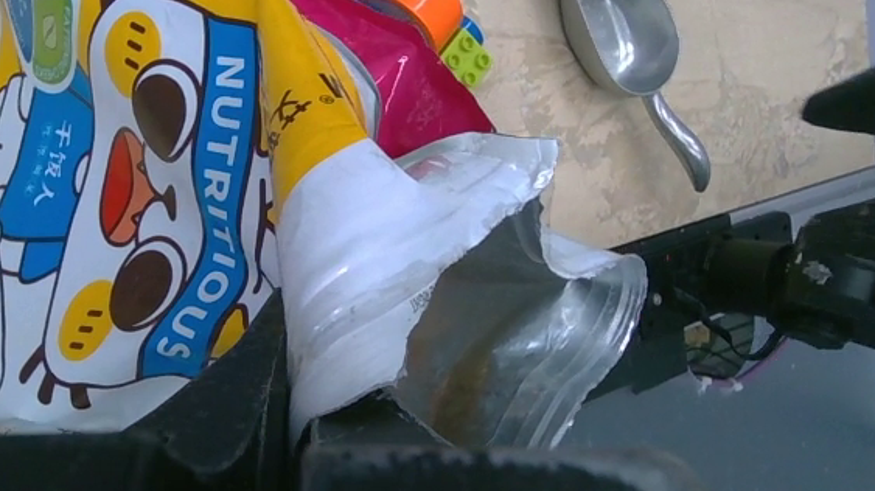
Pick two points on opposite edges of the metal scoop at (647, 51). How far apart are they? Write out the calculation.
True size ≈ 7.3 cm
Edges: (598, 83), (677, 33)
Size in the image = √((677 − 598)² + (83 − 33)²) = 93 px
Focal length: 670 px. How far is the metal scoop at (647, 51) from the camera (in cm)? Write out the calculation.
Distance from the camera = focal length × true size / size in the image = 670 × 7.3 / 93 = 52.6 cm
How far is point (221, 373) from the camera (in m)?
0.10
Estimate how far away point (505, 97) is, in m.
0.49
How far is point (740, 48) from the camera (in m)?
0.60
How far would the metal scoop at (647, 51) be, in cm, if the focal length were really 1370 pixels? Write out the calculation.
Distance from the camera = focal length × true size / size in the image = 1370 × 7.3 / 93 = 107.5 cm
